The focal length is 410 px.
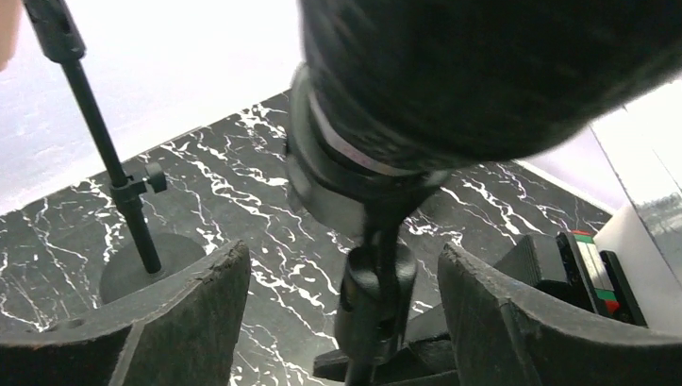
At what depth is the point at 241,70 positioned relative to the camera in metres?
0.68

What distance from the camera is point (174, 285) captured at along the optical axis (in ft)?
0.33

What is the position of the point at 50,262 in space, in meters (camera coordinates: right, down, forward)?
(-0.324, 0.078, 0.455)

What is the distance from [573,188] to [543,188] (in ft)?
0.17

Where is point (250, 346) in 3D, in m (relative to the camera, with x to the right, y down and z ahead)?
(-0.090, 0.154, 0.406)

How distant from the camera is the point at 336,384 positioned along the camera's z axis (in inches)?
14.97

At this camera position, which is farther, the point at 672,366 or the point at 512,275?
the point at 512,275

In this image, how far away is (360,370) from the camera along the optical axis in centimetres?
16.3

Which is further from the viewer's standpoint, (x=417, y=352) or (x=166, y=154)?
(x=166, y=154)

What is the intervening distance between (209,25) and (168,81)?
102 millimetres

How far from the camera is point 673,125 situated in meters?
0.10

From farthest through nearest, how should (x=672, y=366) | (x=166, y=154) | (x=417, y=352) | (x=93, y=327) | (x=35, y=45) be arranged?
(x=166, y=154)
(x=35, y=45)
(x=417, y=352)
(x=93, y=327)
(x=672, y=366)

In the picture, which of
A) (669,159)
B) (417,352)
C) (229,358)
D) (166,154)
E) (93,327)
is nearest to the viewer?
(93,327)

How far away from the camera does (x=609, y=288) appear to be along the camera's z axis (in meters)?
0.13

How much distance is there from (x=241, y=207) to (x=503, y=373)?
486 mm

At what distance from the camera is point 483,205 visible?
584mm

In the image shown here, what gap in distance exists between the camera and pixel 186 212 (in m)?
0.53

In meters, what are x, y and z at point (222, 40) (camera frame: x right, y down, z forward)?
(-0.181, -0.233, 0.628)

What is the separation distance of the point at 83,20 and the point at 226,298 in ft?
1.66

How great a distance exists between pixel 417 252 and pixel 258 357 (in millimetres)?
227

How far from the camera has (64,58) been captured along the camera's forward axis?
26.4 cm

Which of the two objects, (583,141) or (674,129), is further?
(583,141)

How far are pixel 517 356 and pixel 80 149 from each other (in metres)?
0.61
